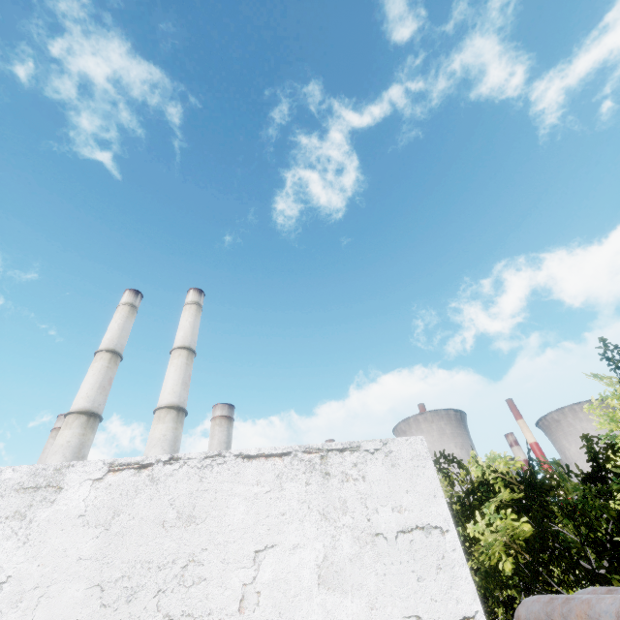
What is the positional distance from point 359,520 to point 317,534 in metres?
0.79

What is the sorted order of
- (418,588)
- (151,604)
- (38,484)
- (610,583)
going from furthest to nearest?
1. (610,583)
2. (38,484)
3. (418,588)
4. (151,604)

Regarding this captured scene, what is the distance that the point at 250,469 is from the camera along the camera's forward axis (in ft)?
19.5

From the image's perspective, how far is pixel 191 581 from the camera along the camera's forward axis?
4.80 m

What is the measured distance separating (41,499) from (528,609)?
322 inches

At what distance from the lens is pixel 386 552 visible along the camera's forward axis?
5.21 m

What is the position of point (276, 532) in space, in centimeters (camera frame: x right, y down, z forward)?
(-57, 380, 530)

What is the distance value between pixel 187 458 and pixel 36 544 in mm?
2431

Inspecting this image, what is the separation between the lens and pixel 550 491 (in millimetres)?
10625

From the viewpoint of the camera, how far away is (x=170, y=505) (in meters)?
5.45

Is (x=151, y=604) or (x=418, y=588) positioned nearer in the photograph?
(x=151, y=604)

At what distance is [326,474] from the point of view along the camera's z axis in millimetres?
5965

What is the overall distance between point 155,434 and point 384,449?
2382 centimetres

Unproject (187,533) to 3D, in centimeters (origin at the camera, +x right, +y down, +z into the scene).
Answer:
(-206, 375, 520)

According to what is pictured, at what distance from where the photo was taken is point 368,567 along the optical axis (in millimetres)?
5066

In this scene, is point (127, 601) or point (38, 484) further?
point (38, 484)

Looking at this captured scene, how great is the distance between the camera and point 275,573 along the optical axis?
4938mm

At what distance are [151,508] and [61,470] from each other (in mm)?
1897

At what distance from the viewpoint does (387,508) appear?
5.65 metres

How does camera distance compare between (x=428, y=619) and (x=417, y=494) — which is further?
(x=417, y=494)

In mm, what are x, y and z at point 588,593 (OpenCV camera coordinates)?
(4418, 4495, 4918)

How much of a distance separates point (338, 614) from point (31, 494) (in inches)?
217

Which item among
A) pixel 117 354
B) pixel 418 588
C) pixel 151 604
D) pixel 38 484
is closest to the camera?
pixel 151 604
